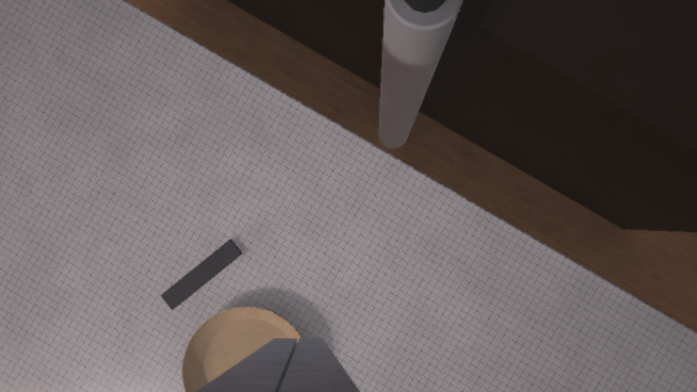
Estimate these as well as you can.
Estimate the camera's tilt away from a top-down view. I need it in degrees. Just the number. 6
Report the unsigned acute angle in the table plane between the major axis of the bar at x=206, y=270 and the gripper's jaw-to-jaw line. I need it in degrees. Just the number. 38
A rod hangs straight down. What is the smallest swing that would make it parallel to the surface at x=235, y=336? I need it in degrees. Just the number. 90
